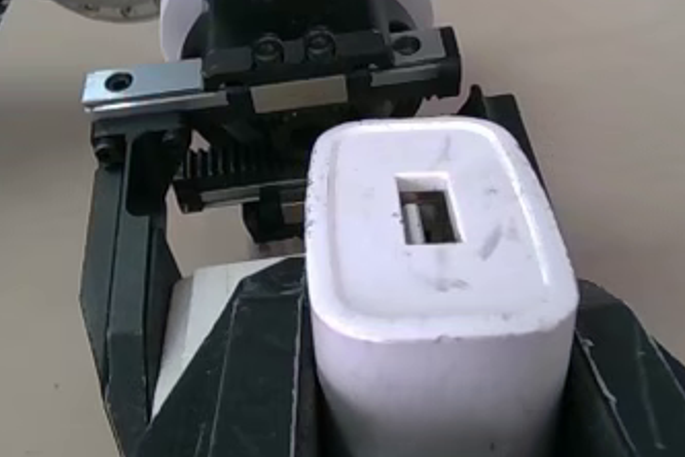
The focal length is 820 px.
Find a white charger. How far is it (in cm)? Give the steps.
Position in the image: (437, 315)
Edge pixels: (323, 396), (562, 396)
Apparent size = 562 - 323 = 239 px
True size ≈ 2.0 cm
Distance = focal length · true size / apparent size = 820 · 2.0 / 239 = 6.9 cm
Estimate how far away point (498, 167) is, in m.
0.086
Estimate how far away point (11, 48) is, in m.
0.380
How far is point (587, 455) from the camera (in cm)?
6.7
